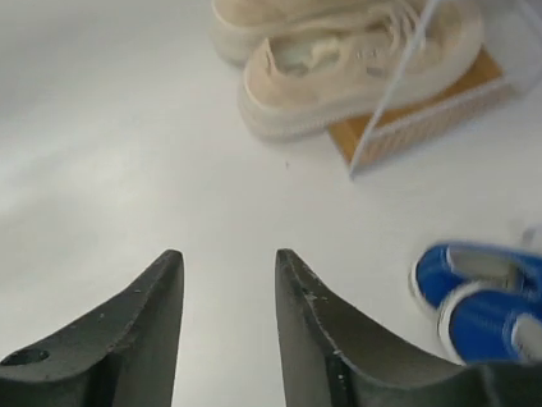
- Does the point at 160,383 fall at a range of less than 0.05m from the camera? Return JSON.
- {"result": false}
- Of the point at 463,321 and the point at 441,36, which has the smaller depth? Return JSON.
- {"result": "point at 463,321"}
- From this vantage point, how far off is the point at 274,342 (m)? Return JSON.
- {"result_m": 0.436}
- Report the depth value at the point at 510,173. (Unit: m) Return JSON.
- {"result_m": 0.496}
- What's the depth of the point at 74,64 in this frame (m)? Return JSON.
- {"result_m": 0.524}
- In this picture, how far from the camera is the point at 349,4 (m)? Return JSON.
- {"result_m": 0.497}
